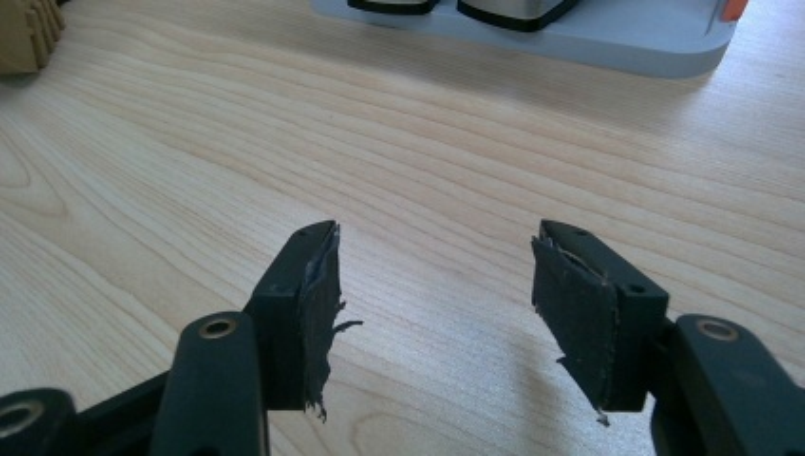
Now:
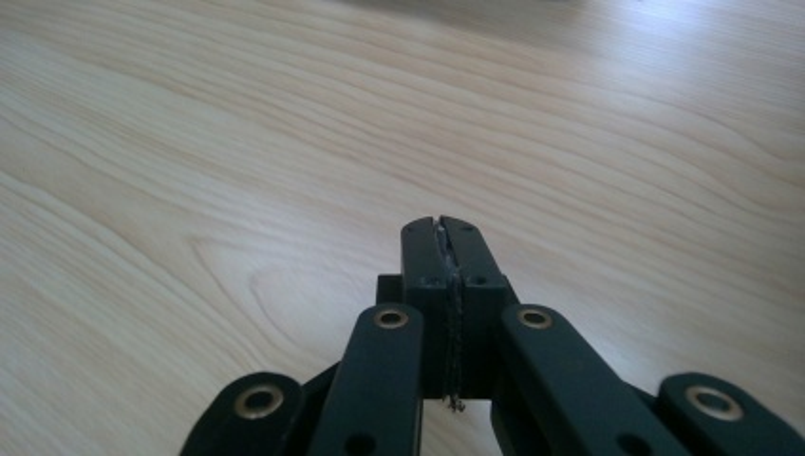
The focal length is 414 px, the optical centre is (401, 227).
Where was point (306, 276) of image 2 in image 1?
[415, 428]
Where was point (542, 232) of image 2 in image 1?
hidden
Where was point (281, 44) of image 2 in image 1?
[371, 130]
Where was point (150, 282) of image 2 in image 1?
hidden
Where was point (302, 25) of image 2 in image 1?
[391, 108]
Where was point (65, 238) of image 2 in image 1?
[151, 355]
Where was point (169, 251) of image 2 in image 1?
hidden
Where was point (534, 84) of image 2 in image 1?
[664, 183]
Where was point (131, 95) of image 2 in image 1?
[219, 187]
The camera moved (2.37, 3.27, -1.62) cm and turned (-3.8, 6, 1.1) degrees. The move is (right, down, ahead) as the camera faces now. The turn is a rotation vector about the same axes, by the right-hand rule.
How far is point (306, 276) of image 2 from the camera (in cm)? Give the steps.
Match in image 1: (415, 428)
Lens distortion: small
Corrected for the turn = (415, 428) rotated by (3.8, -6, -1.1) degrees = (375, 395)
Disparity in y = 395 - 276 = 119 px
Pixels from centre = 395 - 227 = 168 px
Depth = (focal length * move down - pixels from centre * move ahead) / disparity = (414 * 3.27 - 168 * (-1.62)) / 119 = (1353.78 - (-272.16)) / 119 = 1625.94 / 119 = 13.7 cm
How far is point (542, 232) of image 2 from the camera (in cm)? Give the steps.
Match in image 1: hidden, so can't triangulate
Estimated depth: about 13.9 cm
